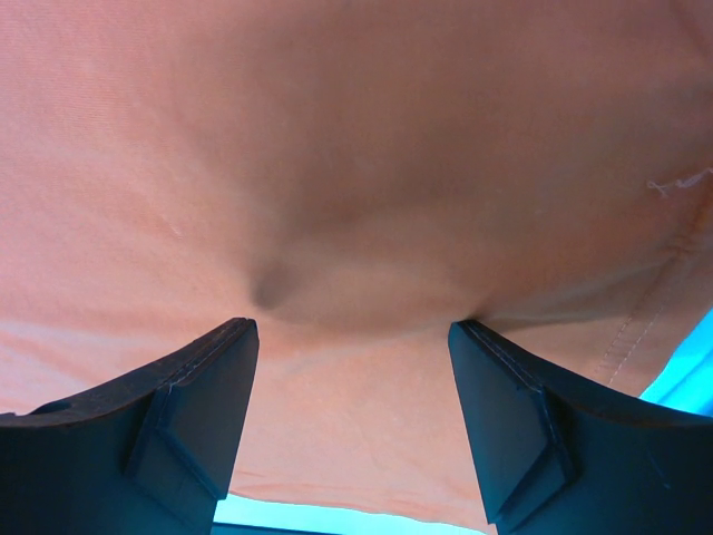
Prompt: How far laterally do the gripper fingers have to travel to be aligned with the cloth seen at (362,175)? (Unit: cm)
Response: Right: 0.5 centimetres.

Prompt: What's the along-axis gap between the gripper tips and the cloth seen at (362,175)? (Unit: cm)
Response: 0.8 centimetres.

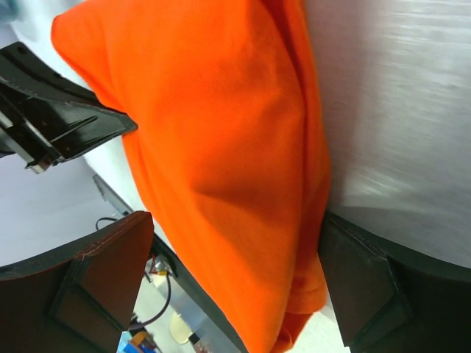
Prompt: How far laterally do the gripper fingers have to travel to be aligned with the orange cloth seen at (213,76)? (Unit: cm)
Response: Left: 0.6 centimetres.

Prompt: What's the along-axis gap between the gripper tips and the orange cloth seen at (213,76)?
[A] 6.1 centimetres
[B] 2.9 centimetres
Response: [B]

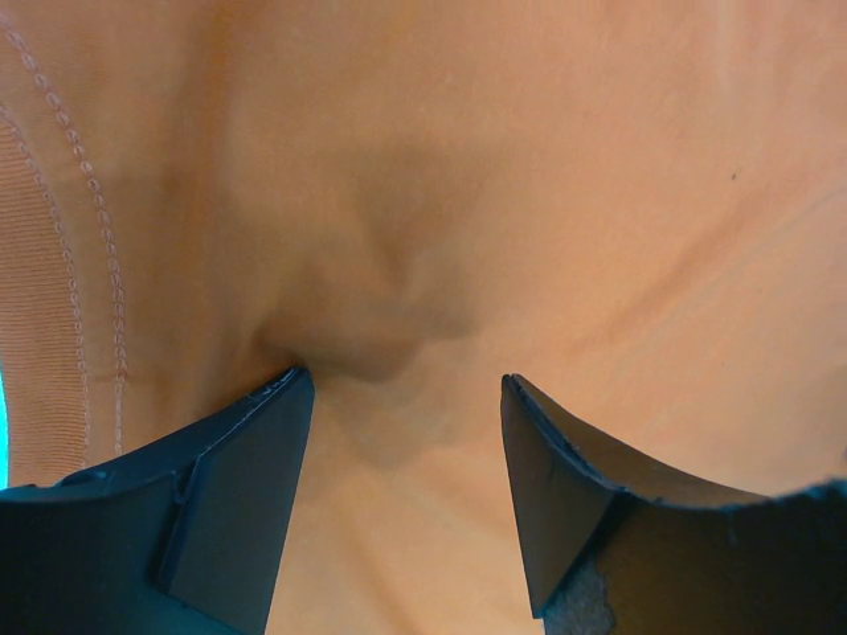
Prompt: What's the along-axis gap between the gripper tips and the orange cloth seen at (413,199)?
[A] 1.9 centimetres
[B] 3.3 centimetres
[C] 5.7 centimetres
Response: [B]

